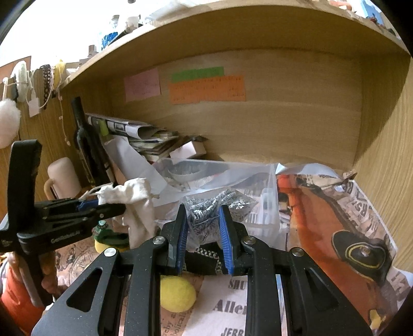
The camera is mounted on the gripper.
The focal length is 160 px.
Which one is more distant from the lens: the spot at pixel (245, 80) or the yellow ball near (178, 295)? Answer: The spot at pixel (245, 80)
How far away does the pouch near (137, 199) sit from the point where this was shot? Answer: 17 cm
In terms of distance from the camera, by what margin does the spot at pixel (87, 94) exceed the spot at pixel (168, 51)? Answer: 12 cm
